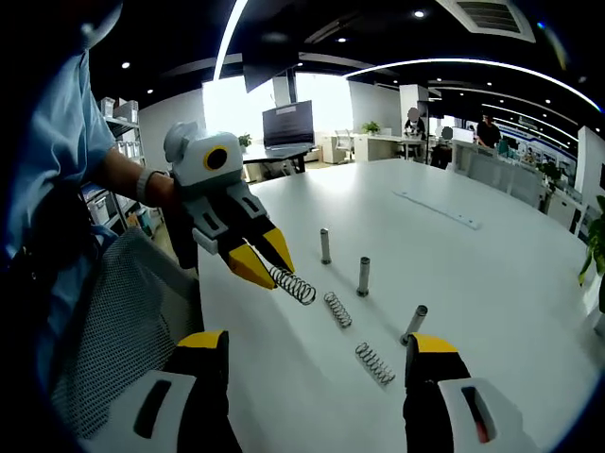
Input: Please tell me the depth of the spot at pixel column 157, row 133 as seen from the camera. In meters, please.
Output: 2.749 meters.
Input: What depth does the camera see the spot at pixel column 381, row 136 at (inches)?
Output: 136.1 inches.
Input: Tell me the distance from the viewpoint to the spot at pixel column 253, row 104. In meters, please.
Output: 3.366 meters.
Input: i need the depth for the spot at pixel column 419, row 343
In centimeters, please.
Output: 8.0 centimeters.
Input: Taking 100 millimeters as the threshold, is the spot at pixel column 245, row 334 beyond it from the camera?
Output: Yes.
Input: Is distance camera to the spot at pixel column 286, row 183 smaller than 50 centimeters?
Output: No.
